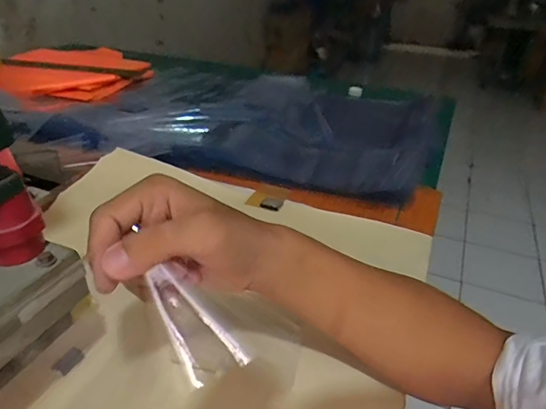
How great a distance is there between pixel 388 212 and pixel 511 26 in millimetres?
358

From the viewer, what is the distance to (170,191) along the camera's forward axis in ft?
0.84

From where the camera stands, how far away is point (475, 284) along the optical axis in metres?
0.46

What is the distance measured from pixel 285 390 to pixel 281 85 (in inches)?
31.78

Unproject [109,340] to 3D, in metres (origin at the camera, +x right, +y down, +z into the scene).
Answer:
(-0.143, 0.119, 0.372)

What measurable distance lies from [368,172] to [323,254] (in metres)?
0.46

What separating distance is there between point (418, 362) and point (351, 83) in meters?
0.76

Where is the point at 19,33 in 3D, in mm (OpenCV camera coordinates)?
(-1001, -675, 1679)

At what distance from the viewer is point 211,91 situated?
1078 mm

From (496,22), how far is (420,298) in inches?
7.83

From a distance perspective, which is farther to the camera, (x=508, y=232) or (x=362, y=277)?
(x=508, y=232)

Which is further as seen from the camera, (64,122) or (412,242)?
(64,122)

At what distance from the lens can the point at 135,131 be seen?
71.1cm

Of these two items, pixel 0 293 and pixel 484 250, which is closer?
pixel 0 293

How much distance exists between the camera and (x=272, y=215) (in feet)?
1.85

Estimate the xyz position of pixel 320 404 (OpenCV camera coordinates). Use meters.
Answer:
(0.036, 0.153, 0.327)

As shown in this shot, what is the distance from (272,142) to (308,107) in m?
0.19

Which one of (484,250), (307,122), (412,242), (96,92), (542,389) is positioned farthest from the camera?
(96,92)

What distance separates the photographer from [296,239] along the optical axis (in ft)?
0.96

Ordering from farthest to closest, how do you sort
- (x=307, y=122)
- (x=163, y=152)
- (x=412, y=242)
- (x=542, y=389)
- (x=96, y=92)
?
(x=96, y=92) > (x=307, y=122) > (x=163, y=152) > (x=412, y=242) > (x=542, y=389)

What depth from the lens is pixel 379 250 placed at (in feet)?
1.77

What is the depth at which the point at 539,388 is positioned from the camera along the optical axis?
0.29 m

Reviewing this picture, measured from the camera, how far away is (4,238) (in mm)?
244
